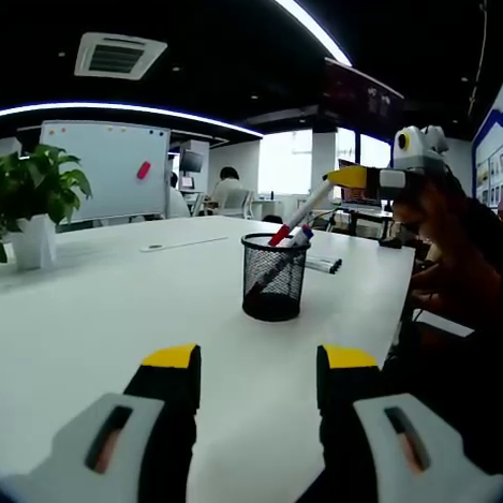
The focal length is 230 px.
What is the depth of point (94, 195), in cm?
106.7
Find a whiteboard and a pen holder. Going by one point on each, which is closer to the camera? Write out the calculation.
Whiteboard: at (113, 149), depth ≈ 107.3 cm
Pen holder: at (272, 269), depth ≈ 26.1 cm
Comparison: 26.1 < 107.3
Closer to the camera: pen holder
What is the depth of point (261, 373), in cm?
18.9
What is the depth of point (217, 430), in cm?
12.4
